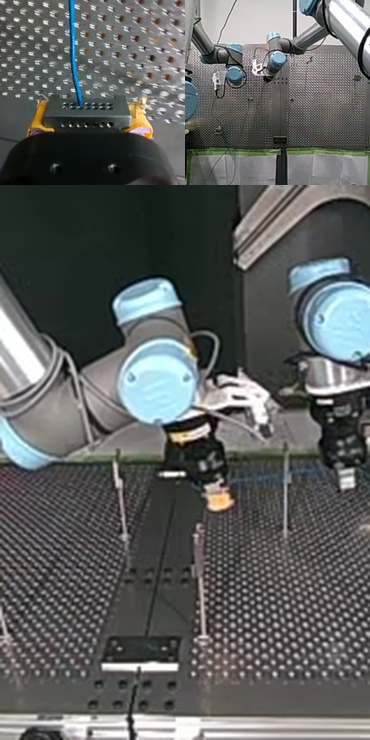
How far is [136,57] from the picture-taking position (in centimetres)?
27.5

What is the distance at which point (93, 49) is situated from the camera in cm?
28.5

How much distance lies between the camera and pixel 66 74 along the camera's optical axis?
11.77 inches

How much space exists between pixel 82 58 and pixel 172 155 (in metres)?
0.172

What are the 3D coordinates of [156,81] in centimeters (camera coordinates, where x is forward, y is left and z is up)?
(27.5, -7.6, 1.3)

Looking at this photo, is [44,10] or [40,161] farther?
[44,10]

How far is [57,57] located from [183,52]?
150 millimetres

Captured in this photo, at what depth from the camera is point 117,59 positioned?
0.920 feet

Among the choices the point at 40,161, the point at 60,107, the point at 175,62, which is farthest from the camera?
the point at 175,62

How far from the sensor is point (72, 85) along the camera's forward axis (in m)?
0.300

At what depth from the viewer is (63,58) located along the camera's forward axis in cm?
29.6

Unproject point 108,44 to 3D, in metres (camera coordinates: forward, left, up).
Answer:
(0.282, -0.019, 0.058)

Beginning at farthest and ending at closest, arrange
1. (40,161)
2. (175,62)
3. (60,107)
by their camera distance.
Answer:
(175,62) > (60,107) > (40,161)

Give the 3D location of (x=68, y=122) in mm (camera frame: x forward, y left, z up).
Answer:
(112, 12, -15)

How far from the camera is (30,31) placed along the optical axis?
0.299 m

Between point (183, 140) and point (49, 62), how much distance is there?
0.652 feet

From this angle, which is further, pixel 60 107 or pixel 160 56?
pixel 160 56

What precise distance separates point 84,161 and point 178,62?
0.728 ft

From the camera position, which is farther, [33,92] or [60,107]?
[33,92]

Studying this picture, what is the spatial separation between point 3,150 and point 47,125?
0.268 meters

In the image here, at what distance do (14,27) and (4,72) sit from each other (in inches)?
2.44

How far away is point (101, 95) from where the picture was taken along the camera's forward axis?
294 mm

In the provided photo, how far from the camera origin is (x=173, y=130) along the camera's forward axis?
0.298 meters
